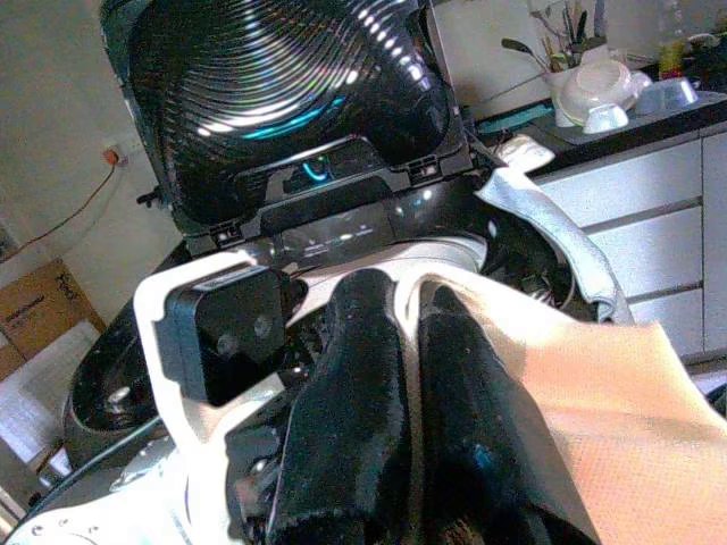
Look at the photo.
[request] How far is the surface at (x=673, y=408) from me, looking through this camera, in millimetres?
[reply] 91 mm
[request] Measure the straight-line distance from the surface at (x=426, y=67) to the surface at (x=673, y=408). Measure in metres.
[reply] 0.625 m
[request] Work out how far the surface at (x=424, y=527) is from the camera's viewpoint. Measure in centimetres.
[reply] 6.2 cm
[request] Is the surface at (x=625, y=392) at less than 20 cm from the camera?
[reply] yes
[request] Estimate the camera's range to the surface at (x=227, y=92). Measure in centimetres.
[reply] 64.8 cm
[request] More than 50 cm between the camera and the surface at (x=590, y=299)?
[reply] no
